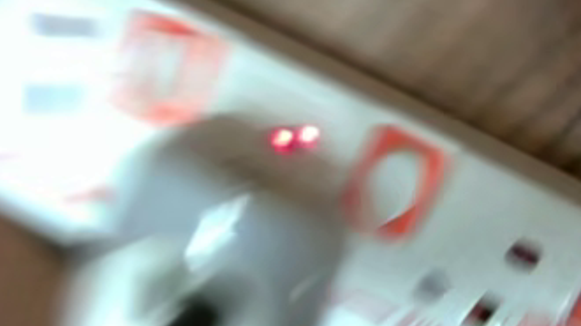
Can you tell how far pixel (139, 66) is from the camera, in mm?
133
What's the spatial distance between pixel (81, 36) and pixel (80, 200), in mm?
43
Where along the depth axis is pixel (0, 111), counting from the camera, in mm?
153
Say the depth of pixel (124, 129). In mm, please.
140
